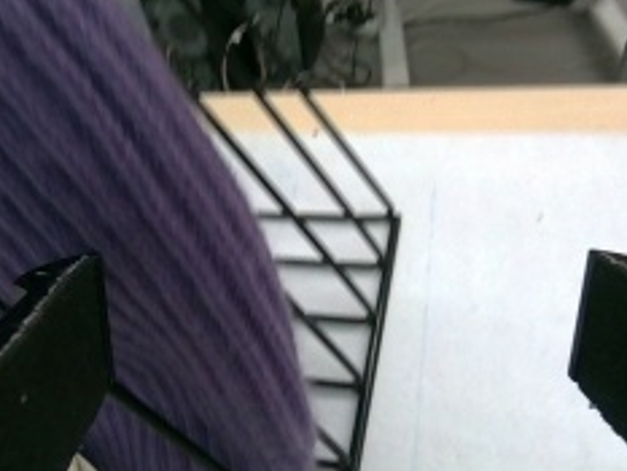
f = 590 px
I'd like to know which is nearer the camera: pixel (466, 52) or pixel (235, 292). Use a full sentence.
Measured from the camera, the closer of pixel (466, 52) and pixel (235, 292) is pixel (235, 292).
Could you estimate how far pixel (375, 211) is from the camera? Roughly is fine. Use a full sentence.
Pixel (375, 211) appears at a camera distance of 29 cm.
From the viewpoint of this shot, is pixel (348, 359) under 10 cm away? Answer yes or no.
No.
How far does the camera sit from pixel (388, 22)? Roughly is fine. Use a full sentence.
Looking through the camera, pixel (388, 22) is about 174 cm away.
